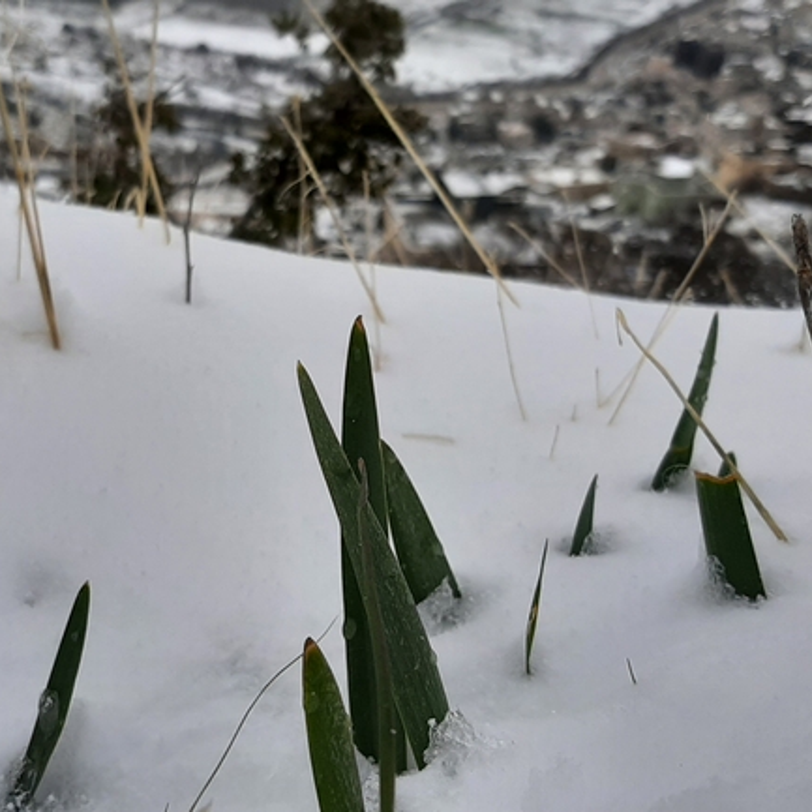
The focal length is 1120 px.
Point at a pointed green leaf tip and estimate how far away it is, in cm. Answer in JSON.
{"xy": [375, 486], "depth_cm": 29.7}
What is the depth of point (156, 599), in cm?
39.9
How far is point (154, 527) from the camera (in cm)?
43.6
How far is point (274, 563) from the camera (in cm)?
42.0
